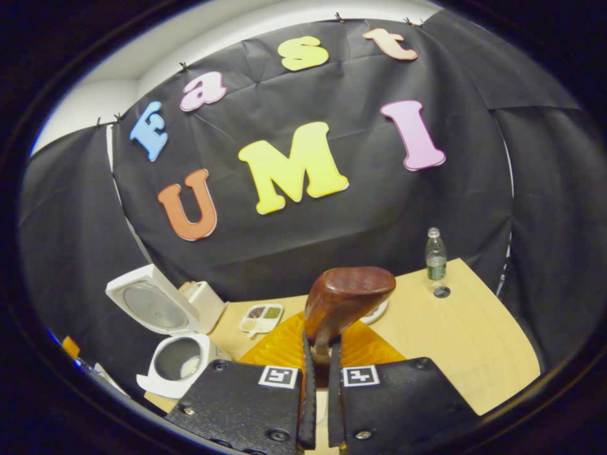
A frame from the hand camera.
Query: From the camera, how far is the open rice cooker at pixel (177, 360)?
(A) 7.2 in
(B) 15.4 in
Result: B
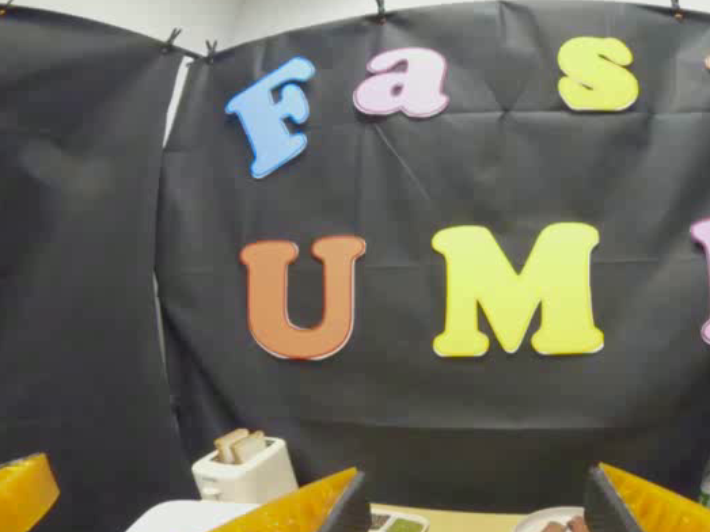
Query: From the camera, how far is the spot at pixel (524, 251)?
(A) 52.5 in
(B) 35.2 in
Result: B
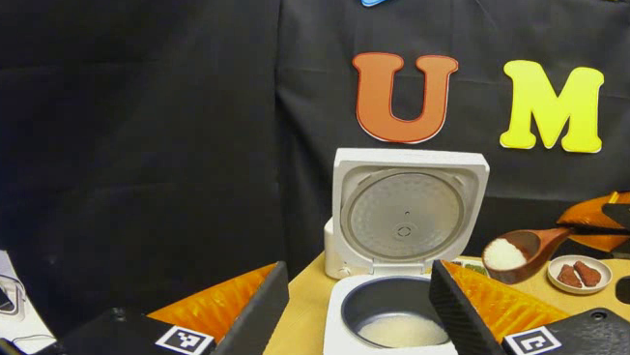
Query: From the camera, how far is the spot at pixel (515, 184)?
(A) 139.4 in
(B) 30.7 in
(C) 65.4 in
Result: B
